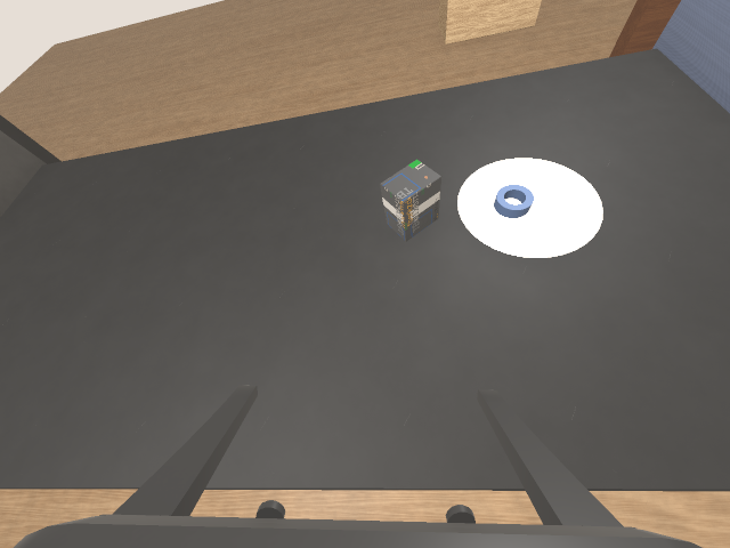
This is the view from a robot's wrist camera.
What is the depth value of the plate near (549, 218)?
[a] 65.1 centimeters
[b] 44.1 centimeters
[b] 44.1 centimeters
quick q: the box near (412, 199) farther from cam than point (501, 90)?
[a] Yes
[b] No
[b] No
depth from camera for point (84, 485)
[a] 37.1 centimeters
[b] 52.7 centimeters
[a] 37.1 centimeters
Determine the distance from point (606, 504) to the plate near (549, 218).
[a] 88.2 centimeters
[b] 146.0 centimeters
[a] 88.2 centimeters
Can you tell if point (699, 283) is more than 20 centimeters away from the camera?
[a] Yes
[b] No
[a] Yes
Compute the depth of point (456, 105) in camera coordinates.
[a] 62.3 centimeters
[b] 91.5 centimeters
[a] 62.3 centimeters
